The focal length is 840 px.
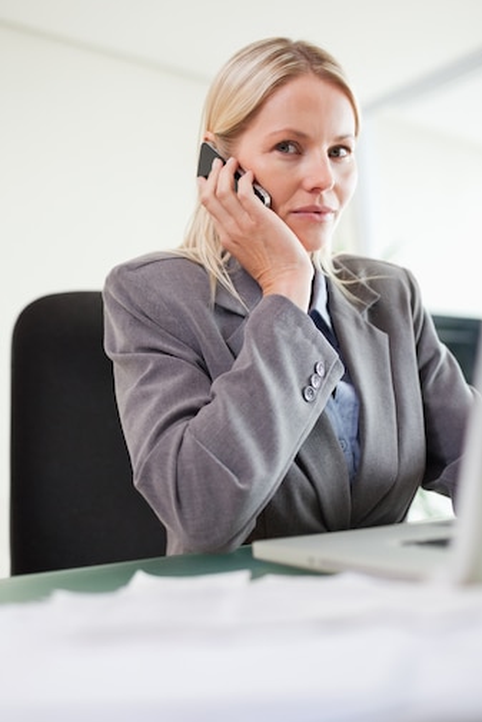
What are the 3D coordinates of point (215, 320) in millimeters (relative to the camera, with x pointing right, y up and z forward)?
(-34, 53, 1103)

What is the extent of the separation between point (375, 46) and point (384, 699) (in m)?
4.64

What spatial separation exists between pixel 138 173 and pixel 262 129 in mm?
3592

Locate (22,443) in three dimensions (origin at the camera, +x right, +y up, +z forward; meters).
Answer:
(-0.30, -0.11, 1.16)

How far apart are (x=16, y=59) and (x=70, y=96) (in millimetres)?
324

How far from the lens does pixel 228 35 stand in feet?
14.3

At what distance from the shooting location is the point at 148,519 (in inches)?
49.5

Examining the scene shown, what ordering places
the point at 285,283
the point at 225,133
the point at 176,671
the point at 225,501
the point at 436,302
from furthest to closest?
the point at 436,302 → the point at 225,133 → the point at 285,283 → the point at 225,501 → the point at 176,671

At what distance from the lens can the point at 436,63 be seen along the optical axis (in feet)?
15.4

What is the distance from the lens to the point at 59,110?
4399 millimetres

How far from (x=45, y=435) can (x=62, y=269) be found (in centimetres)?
335

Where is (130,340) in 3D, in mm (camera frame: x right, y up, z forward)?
(-139, 25, 1059)

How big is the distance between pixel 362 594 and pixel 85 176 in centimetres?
430

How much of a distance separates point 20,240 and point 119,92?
1.05 meters

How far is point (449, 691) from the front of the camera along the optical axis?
0.89 ft

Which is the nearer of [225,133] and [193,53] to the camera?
[225,133]

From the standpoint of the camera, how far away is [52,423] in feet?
3.89

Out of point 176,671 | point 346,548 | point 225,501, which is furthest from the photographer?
point 225,501

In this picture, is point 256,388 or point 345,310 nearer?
point 256,388

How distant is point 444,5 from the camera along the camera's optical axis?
13.0 feet

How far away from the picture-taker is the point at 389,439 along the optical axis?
114 centimetres

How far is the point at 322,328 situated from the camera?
3.97 ft

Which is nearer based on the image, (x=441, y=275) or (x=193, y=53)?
(x=193, y=53)
